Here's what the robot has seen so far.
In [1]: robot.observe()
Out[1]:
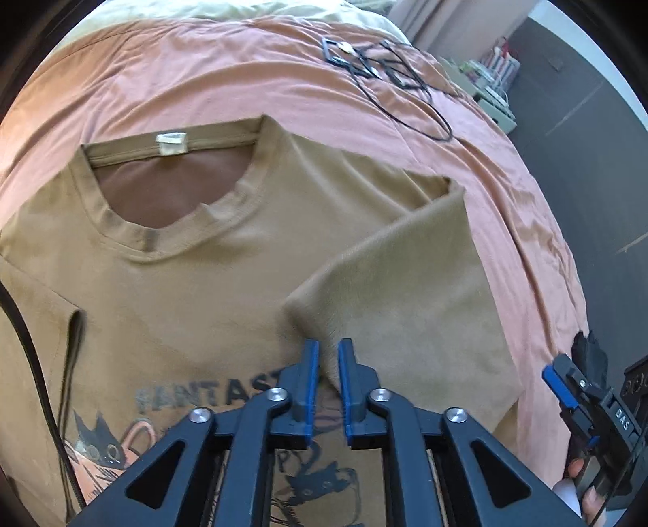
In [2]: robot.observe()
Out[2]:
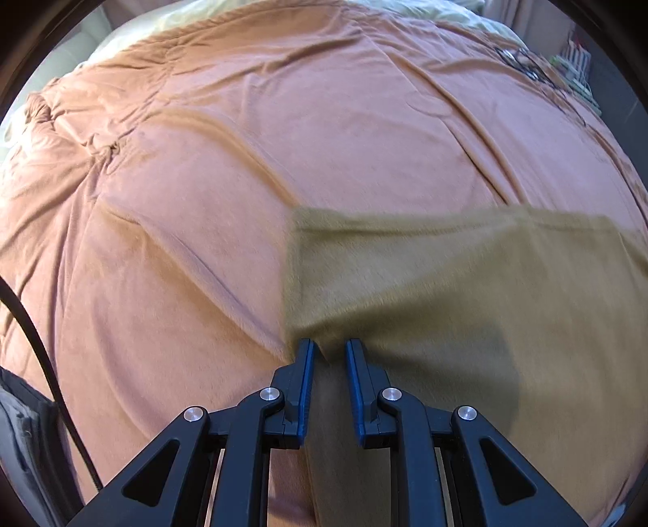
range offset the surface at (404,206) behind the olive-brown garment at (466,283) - 2.9 centimetres
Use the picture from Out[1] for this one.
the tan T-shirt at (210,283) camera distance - 13.5 centimetres
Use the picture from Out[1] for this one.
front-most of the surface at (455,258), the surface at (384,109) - the surface at (455,258)
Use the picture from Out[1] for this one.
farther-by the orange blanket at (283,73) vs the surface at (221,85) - 3.1 centimetres
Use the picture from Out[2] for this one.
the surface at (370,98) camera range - 20.6 centimetres
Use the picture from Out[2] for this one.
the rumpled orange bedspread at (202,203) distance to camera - 16.4 centimetres
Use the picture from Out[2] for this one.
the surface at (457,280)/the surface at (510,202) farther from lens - the surface at (510,202)
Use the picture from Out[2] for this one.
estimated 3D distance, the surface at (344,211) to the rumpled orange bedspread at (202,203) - 10.4 centimetres
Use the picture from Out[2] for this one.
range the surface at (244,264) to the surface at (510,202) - 20.5 centimetres
